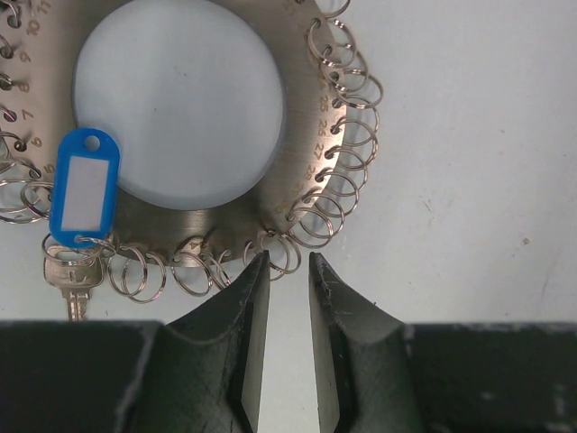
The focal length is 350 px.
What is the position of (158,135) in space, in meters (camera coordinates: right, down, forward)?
(-0.056, -0.035, 0.148)

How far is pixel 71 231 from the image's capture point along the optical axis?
0.148 meters

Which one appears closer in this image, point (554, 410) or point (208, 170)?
point (554, 410)

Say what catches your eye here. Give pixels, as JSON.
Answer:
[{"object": "keyring", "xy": [302, 153]}]

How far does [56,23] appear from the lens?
5.16 inches

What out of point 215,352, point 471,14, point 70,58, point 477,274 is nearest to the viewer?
point 215,352

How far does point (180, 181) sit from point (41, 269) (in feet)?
0.234

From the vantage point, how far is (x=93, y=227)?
15.1 centimetres

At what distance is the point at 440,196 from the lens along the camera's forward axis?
0.182 m

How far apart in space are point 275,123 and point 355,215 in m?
0.059

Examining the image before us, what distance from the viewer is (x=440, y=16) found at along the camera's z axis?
0.520 ft

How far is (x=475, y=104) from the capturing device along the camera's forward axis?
17.3 cm

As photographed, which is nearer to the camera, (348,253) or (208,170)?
(208,170)

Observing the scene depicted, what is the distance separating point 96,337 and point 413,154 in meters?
0.166

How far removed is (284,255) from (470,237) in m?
0.103

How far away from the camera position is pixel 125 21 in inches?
5.32

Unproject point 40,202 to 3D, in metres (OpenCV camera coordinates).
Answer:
(-0.105, -0.007, 0.145)

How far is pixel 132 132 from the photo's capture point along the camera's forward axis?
146 mm
